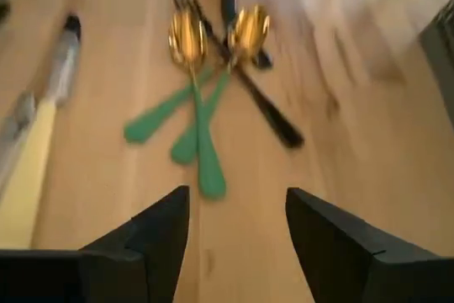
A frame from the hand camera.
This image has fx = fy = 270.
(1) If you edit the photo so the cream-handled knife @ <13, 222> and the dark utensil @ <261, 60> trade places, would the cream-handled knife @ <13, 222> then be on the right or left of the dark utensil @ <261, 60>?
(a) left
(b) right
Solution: (b)
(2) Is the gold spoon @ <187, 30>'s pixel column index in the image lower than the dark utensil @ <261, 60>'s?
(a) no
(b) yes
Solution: (b)
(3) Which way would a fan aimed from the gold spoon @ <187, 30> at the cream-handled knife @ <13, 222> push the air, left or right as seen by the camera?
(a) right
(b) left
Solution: (b)
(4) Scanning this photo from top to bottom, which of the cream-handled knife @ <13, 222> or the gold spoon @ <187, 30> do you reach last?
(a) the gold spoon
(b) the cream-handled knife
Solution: (b)
